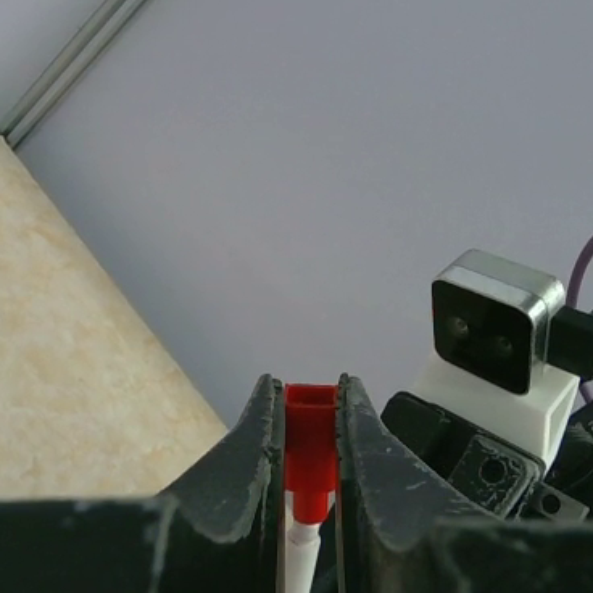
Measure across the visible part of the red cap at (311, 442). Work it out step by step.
Actual size ≈ 3.2 cm
Edges: (311, 385), (311, 522)
Apparent size = 522 - 385 = 137 px
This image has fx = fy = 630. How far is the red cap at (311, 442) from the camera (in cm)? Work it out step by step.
Depth = focal length · actual size / apparent size = 630 · 3.2 / 137 = 14.7 cm
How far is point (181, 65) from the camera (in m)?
0.789
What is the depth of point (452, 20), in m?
0.704
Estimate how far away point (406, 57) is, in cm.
72.2
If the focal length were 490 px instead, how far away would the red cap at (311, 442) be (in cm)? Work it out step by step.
Depth = focal length · actual size / apparent size = 490 · 3.2 / 137 = 11.4 cm
